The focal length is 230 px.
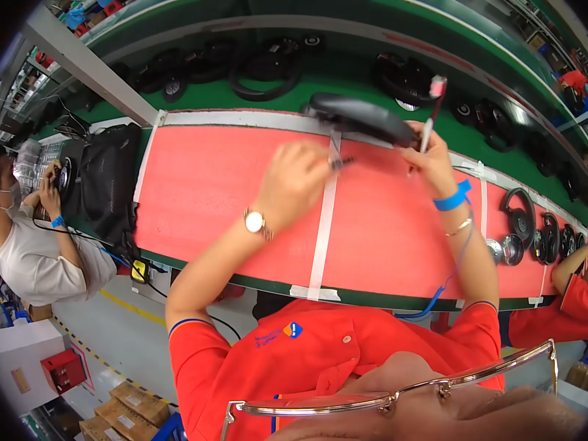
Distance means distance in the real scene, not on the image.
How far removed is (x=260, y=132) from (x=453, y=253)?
1.354 ft

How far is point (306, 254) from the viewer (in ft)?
1.227

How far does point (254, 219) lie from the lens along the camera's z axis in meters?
0.292

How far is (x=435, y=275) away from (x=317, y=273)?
0.231 metres

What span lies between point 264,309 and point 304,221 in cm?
26.0

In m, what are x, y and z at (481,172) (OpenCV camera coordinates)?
(0.432, -0.115, 0.377)

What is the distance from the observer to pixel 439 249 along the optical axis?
1.188 ft

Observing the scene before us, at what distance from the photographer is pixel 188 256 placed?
0.383 m

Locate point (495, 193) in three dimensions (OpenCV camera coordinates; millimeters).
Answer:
(470, -69, 367)

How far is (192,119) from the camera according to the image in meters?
0.426

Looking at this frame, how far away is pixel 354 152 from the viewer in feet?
1.258

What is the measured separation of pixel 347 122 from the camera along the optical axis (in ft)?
0.953

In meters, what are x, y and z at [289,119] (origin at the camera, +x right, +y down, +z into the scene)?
(-0.010, -0.195, 0.405)

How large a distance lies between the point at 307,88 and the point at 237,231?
0.329 m

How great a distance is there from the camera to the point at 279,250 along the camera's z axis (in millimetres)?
368

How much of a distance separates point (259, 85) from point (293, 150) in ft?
0.785

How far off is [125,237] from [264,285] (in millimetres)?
321

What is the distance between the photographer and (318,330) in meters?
0.281
